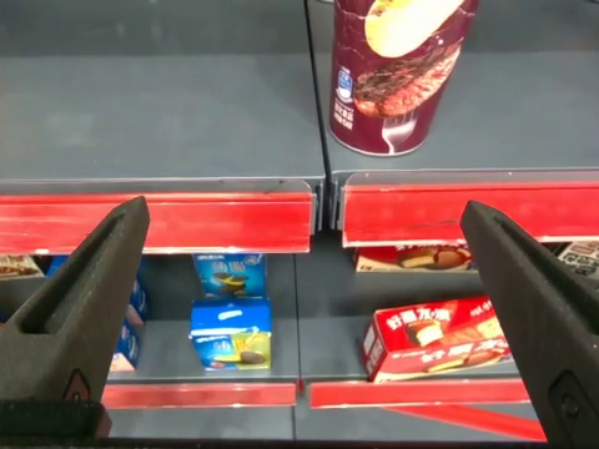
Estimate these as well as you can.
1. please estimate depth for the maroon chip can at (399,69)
8.2 in.
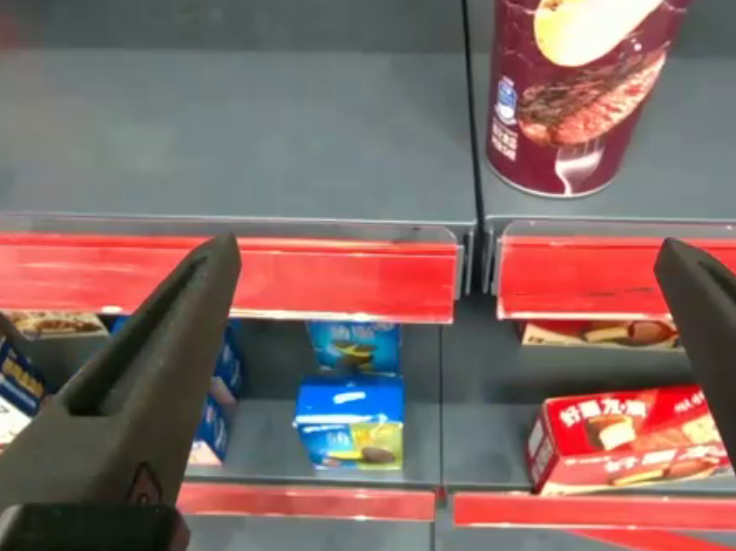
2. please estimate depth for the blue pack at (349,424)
18.7 in.
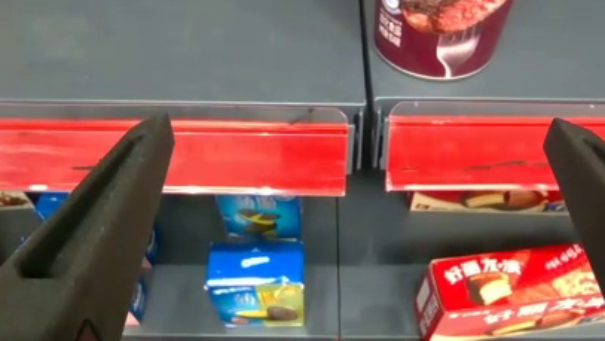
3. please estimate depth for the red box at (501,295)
18.7 in.
